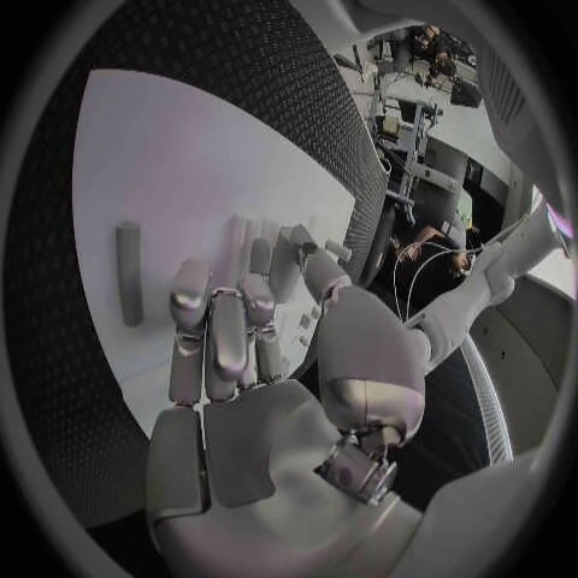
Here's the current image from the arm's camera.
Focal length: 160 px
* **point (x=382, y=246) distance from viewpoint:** 138.9 cm
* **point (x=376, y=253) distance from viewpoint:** 141.4 cm
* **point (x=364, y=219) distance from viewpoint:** 41.4 cm
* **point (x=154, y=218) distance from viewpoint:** 7.7 cm
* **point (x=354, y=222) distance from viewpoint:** 35.6 cm
